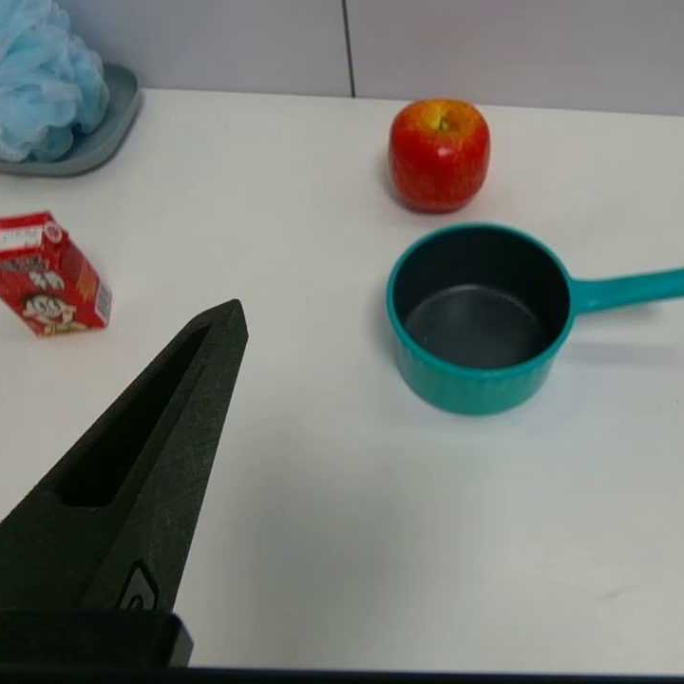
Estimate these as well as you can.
Operator: Before I pick it up, is the red apple wider than 2 inches? (Y/N)
Robot: Y.
Operator: Pick the nearer of the red apple and the red drink carton.
Robot: The red drink carton.
Operator: Compute the depth of the fluffy light blue bath pouf in camera coordinates.
Robot: ~17.2 inches.
Operator: Where along the depth axis is the small grey-blue dish, counting from the camera?
Robot: ~20.2 inches.
Operator: Estimate the camera's range to the teal saucepan.
Robot: ~17.1 inches.
